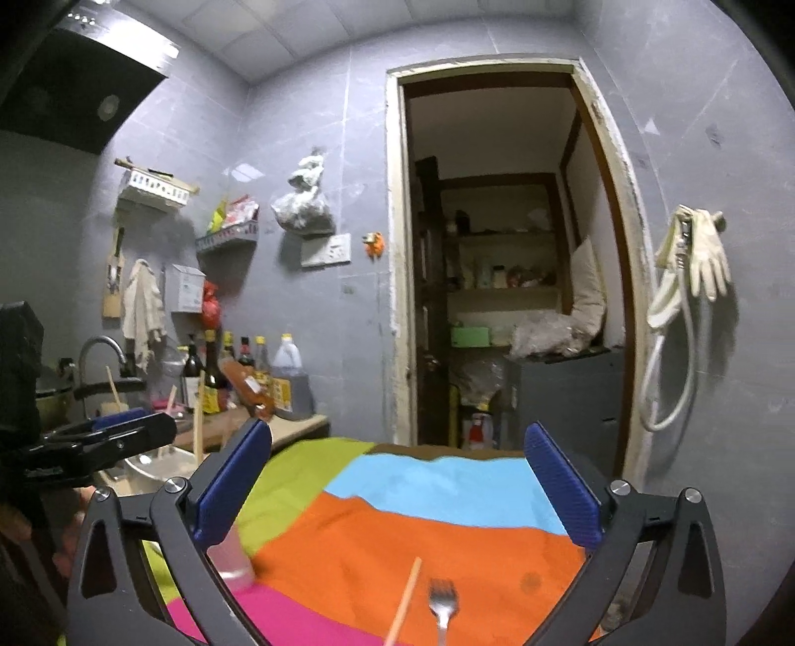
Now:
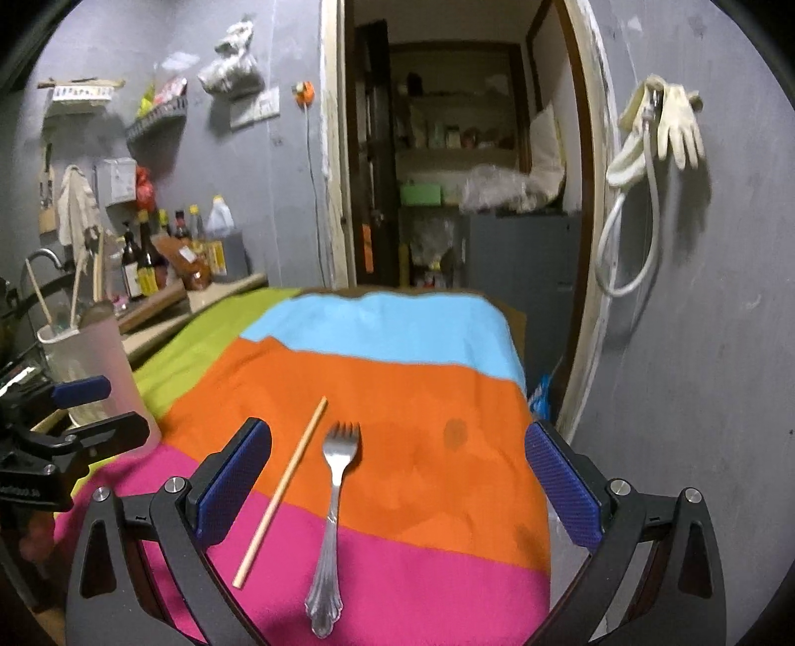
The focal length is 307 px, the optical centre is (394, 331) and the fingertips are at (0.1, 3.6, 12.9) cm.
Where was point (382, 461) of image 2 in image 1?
[475, 607]
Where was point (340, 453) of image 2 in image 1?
[443, 604]
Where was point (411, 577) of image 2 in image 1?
out of view
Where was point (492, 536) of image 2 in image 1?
out of view
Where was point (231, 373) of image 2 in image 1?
[323, 528]
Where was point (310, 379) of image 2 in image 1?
[402, 540]
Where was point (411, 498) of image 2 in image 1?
[502, 633]
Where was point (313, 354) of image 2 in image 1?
[400, 517]
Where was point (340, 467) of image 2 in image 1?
[445, 615]
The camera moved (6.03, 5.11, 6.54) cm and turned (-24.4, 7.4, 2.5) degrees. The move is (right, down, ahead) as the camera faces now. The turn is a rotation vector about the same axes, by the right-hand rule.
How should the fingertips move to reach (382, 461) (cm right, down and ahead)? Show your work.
In image 1: (475, 607)
Lens distortion: too large to triangulate
Estimated depth ≈ 21.3 cm
Right of the camera ≈ -0.9 cm
Down from the camera ≈ 9.6 cm
Offset = (right, down, depth) - fingertips = (-0.9, 9.6, 21.3) - (0.1, 3.6, 12.9) = (-1.0, 6.0, 8.4) cm
Would closing now pinch that exact spot? no
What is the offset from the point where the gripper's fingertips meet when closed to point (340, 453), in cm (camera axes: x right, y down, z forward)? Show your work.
In image 1: (443, 604)
Lens distortion: too large to triangulate
Estimated depth ≈ 20.4 cm
Right of the camera ≈ -3.9 cm
Down from the camera ≈ 8.7 cm
Offset = (right, down, depth) - fingertips = (-3.9, 8.7, 20.4) - (0.1, 3.6, 12.9) = (-4.0, 5.1, 7.5) cm
Would closing now pinch that exact spot? no
